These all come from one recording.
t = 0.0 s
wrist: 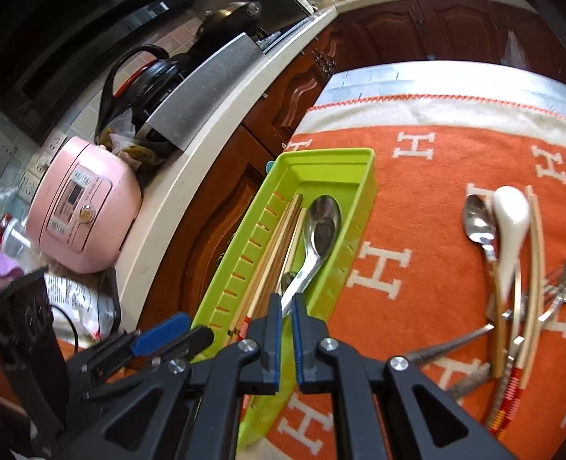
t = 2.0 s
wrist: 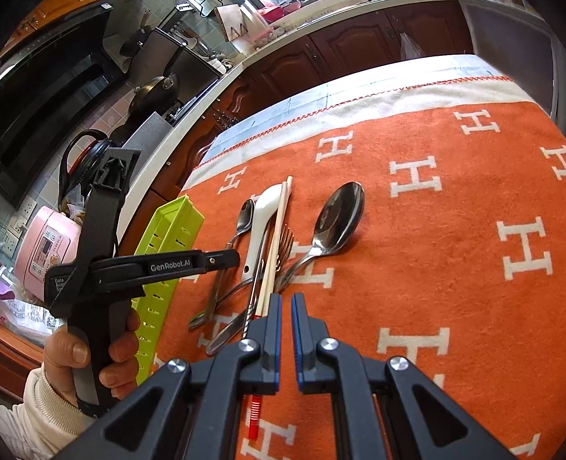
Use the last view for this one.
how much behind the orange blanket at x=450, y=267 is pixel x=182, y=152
19.1 inches.

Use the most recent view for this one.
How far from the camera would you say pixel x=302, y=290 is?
6.9 inches.

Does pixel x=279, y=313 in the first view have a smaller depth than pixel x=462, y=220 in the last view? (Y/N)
Y.

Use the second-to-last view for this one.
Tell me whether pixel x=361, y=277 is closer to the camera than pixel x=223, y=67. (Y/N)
Y.

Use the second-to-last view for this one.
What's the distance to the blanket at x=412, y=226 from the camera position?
7.0 inches.

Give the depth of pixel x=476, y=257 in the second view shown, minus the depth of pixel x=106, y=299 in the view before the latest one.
-7.6 inches.

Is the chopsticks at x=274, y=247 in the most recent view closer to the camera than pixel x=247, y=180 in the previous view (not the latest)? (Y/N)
Y.

